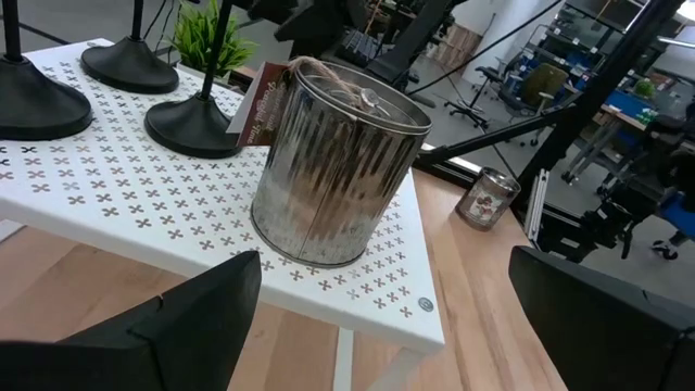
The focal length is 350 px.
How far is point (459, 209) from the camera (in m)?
0.648
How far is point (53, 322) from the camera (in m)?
0.247
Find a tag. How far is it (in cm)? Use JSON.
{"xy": [256, 118], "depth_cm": 19.3}
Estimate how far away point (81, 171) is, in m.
0.184
